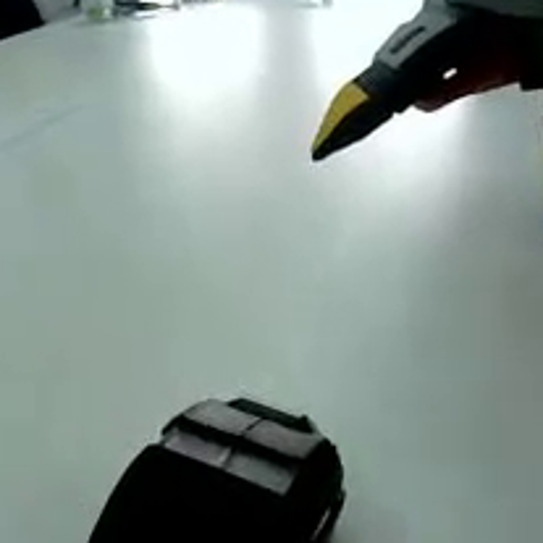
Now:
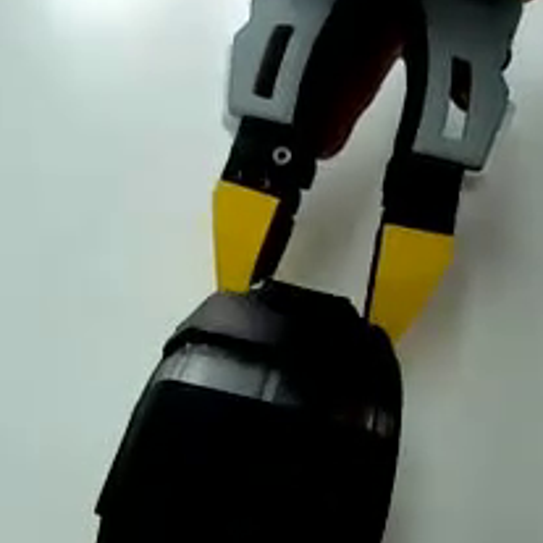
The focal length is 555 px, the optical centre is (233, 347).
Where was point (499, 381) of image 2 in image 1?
[485, 503]
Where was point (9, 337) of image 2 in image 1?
[68, 420]
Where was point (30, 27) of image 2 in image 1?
[125, 165]
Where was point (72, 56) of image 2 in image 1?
[158, 196]
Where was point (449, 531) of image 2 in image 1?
out of view
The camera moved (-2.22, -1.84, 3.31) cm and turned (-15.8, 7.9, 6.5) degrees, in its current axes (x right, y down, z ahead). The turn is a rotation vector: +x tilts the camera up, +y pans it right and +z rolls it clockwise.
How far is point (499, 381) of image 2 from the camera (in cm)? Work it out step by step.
In image 1: (485, 503)
Lens distortion: too large to triangulate
Depth by eye ≈ 18.5 cm
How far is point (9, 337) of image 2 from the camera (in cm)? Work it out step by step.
In image 1: (68, 420)
Lens distortion: too large to triangulate
Depth by eye ≈ 19.8 cm
